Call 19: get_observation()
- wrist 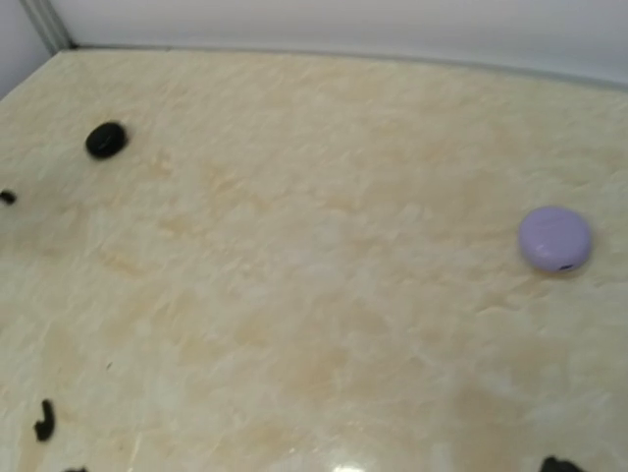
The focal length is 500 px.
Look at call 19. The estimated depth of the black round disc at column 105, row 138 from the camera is 0.510 m.
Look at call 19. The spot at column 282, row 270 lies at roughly 0.363 m from the camera.
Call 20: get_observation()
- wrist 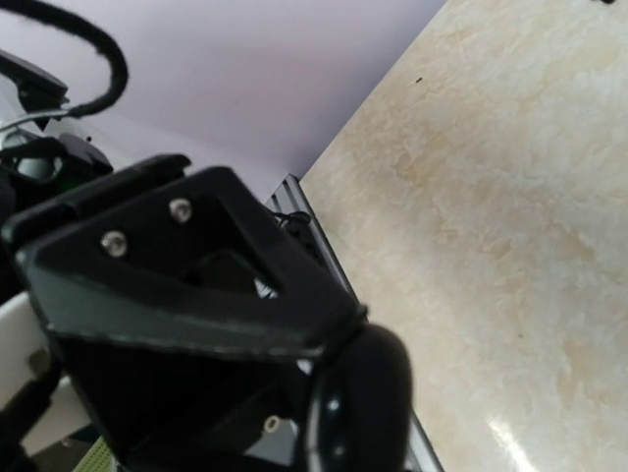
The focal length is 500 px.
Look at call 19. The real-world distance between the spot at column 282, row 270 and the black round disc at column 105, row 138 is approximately 0.278 m.
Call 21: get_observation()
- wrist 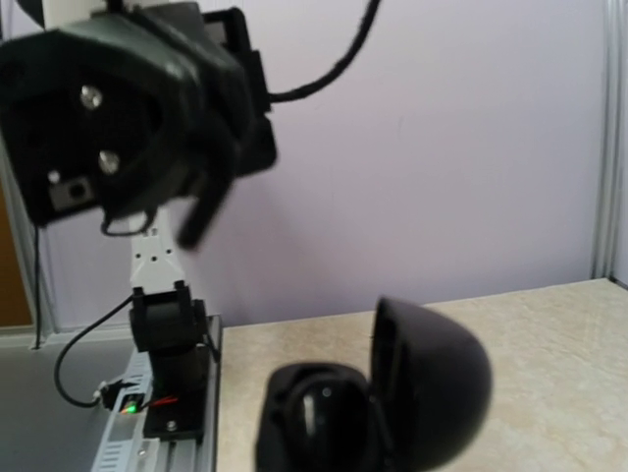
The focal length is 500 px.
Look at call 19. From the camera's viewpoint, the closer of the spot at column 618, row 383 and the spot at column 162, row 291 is the spot at column 618, row 383.
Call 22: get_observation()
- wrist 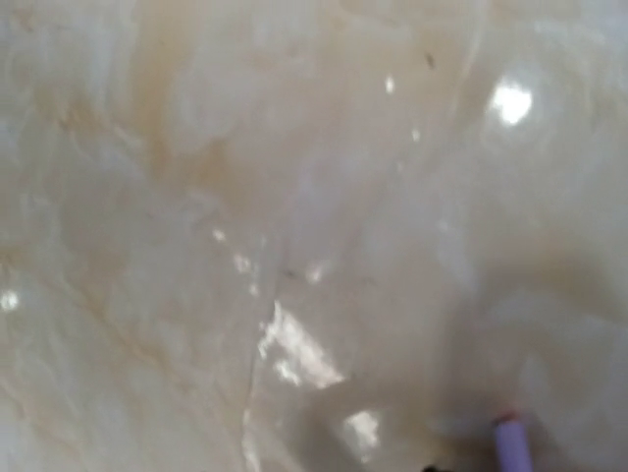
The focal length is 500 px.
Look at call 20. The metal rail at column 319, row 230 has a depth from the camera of 0.642 m.
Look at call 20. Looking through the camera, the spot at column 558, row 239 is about 0.361 m away.
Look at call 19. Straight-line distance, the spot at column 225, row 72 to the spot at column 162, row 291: 0.316 m.
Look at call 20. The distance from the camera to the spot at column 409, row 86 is 0.635 m.
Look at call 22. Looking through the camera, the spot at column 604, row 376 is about 0.087 m away.
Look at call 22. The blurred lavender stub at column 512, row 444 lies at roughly 0.090 m from the camera.
